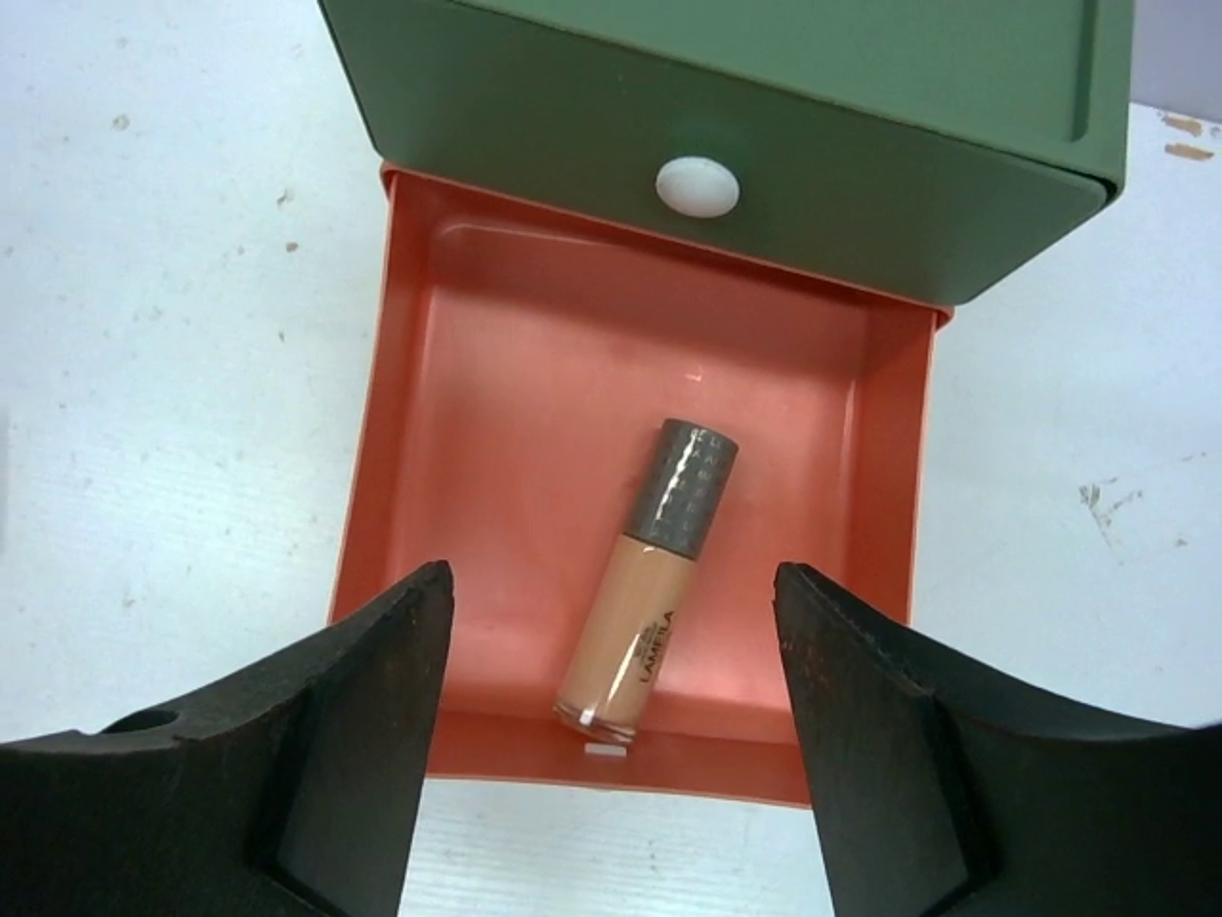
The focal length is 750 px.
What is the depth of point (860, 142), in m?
0.173
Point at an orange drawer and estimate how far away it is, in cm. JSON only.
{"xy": [480, 381], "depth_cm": 29.2}
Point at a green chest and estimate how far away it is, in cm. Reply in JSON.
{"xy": [762, 98], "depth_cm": 16.6}
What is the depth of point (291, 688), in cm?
8.5
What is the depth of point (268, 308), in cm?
36.1
